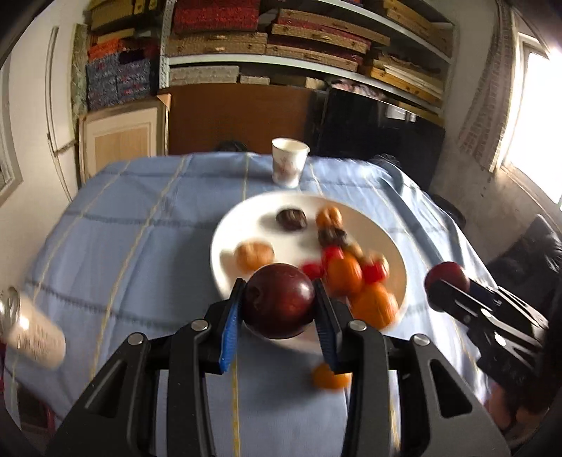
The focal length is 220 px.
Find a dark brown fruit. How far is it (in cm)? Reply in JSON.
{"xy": [276, 308], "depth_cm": 9.5}
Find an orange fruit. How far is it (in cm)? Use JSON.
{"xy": [375, 307], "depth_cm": 17.3}
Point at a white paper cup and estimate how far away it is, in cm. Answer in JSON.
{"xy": [289, 153], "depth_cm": 38.6}
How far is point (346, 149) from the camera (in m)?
1.170
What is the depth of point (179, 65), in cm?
84.9
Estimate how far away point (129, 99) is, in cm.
90.9
